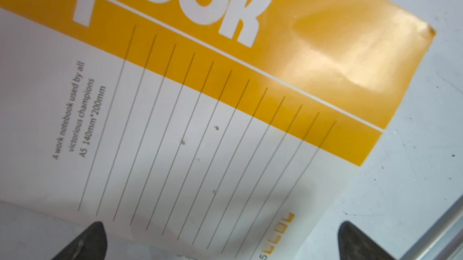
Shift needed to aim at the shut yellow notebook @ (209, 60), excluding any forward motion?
Move 0.004 meters left and 0.057 meters up to align with the shut yellow notebook @ (209, 60).

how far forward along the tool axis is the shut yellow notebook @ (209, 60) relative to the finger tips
0.037 meters ahead.

